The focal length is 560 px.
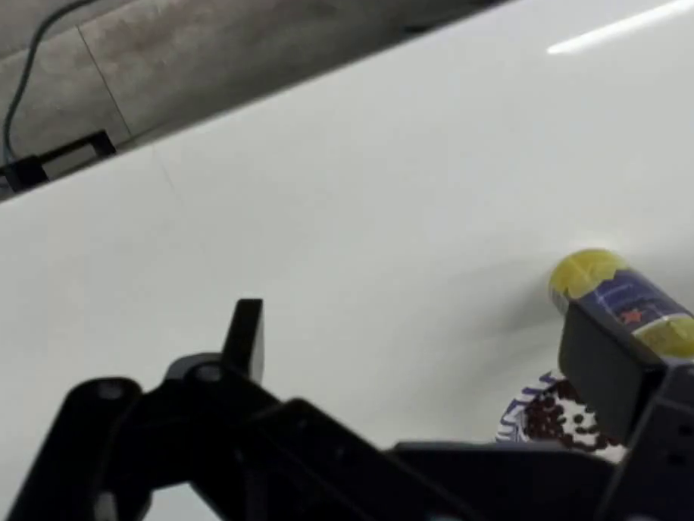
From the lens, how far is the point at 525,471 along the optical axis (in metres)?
0.093

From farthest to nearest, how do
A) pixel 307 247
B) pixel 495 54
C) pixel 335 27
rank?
1. pixel 335 27
2. pixel 307 247
3. pixel 495 54

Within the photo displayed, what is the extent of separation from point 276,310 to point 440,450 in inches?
13.48

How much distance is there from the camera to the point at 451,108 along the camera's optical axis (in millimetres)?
381

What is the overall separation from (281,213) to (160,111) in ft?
3.019

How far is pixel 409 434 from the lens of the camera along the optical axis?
47.5 centimetres

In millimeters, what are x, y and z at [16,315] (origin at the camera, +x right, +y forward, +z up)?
(-270, 435, -45)

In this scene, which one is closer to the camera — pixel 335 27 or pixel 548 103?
pixel 548 103

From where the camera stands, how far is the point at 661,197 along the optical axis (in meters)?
0.405

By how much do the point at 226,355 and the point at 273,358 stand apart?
329 millimetres

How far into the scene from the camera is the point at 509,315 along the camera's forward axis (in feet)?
1.433

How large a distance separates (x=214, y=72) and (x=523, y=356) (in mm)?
959

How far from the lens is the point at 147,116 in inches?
47.37

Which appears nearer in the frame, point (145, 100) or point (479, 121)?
point (479, 121)

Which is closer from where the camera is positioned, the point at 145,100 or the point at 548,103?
the point at 548,103

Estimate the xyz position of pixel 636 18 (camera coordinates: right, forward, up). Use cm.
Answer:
(17.9, 36.2, 15.1)

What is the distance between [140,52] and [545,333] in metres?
1.051

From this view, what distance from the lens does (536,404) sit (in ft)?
1.522

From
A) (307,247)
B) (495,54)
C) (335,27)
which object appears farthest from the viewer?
(335,27)

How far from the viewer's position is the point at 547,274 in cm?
42.5

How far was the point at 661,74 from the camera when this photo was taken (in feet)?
1.229

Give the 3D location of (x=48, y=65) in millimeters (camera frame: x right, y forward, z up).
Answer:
(-651, 1169, 425)

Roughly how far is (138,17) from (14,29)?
283 mm
